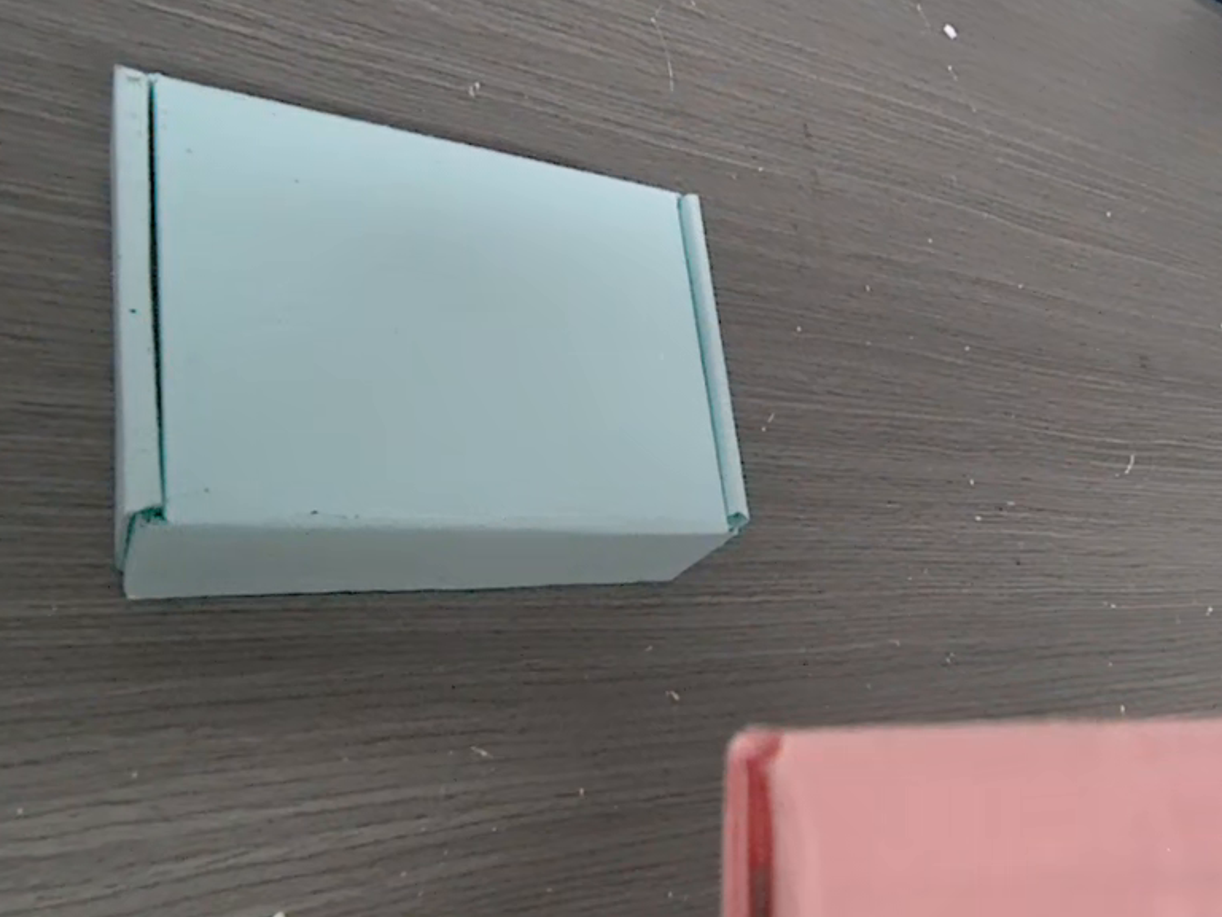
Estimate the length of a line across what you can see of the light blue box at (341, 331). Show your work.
True span ≈ 15.4 cm
Endpoints: (118, 333), (718, 330)
Span in pixels = √((718 - 118)² + (333 - 330)²) = 600 px
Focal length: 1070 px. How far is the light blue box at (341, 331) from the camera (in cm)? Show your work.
Depth = focal length × true span / span in pixels = 1070 × 15.4 / 600 = 27.5 cm
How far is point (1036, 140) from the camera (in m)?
0.53
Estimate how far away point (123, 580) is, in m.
0.25
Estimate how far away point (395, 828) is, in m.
0.27
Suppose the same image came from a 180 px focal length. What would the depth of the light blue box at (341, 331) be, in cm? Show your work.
Depth = focal length × true span / span in pixels = 180 × 15.4 / 600 = 4.6 cm
